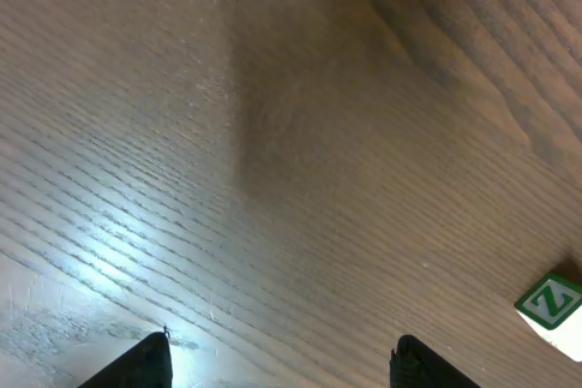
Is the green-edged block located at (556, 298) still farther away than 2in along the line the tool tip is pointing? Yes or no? yes
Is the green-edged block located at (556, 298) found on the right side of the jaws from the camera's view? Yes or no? yes
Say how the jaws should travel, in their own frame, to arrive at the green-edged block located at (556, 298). right: 6.1in; down: 2.5in; forward: 4.1in
